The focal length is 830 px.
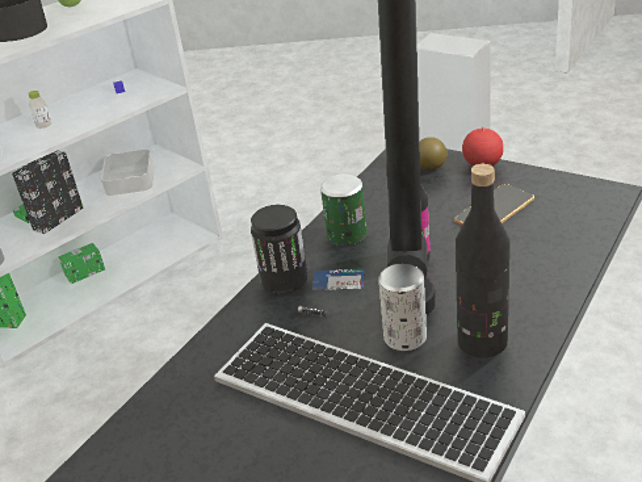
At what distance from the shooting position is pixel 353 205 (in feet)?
4.756

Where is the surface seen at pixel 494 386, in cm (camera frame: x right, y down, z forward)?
(24.7, 20.8, 117.3)

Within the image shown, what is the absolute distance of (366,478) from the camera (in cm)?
107.0

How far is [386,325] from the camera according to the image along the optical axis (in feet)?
4.063

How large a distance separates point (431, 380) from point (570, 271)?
351 mm

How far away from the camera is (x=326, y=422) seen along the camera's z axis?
1.149 m

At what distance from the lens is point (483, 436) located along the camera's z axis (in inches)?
42.53

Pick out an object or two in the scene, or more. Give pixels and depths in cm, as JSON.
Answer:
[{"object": "jar", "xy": [278, 248], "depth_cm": 134.5}, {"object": "can", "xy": [403, 306], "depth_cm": 120.0}, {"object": "bottle", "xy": [482, 272], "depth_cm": 113.3}, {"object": "card", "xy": [338, 280], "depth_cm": 141.5}]

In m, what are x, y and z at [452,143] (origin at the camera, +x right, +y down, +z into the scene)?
(0.459, -0.339, 2.884)

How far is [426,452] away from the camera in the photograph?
1075 millimetres

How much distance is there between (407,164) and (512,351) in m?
0.323

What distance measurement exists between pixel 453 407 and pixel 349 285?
0.339m

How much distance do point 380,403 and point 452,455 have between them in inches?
5.24

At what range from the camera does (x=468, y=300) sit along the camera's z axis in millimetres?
1172

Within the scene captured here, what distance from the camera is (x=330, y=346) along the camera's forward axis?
4.145 ft
